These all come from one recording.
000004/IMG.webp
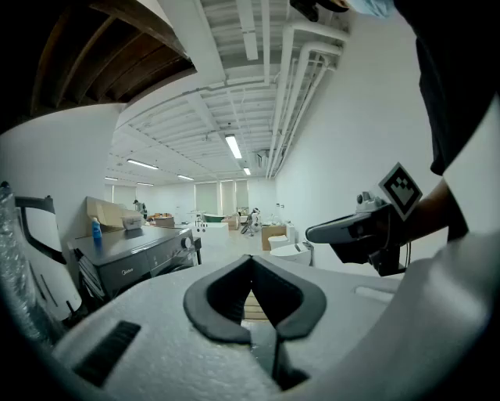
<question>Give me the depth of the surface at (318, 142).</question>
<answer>Roughly 1.44 meters</answer>
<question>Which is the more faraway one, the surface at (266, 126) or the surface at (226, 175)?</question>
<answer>The surface at (226, 175)</answer>
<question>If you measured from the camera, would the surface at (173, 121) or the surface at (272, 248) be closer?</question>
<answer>The surface at (173, 121)</answer>
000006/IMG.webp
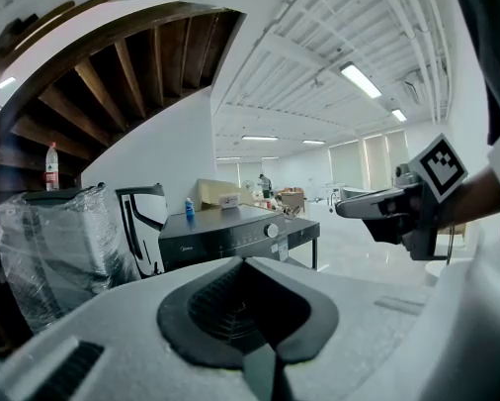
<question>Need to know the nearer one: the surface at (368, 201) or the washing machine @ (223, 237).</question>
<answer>The surface at (368, 201)</answer>
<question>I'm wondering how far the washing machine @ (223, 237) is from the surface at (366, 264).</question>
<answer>Roughly 2.33 meters</answer>
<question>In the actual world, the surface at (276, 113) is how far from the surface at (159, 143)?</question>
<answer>Roughly 2.75 meters</answer>
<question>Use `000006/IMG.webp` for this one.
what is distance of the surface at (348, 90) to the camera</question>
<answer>Roughly 2.18 meters</answer>
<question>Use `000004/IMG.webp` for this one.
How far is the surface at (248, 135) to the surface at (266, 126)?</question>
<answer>Roughly 0.55 meters</answer>
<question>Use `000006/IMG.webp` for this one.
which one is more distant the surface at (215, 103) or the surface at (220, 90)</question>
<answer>The surface at (215, 103)</answer>
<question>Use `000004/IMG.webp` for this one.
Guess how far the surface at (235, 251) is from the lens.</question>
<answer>Roughly 2.98 meters</answer>
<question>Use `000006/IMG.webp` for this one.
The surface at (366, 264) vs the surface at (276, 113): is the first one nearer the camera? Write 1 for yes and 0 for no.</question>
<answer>1</answer>
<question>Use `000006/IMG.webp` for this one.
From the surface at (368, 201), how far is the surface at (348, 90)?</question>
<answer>Roughly 3.42 meters</answer>
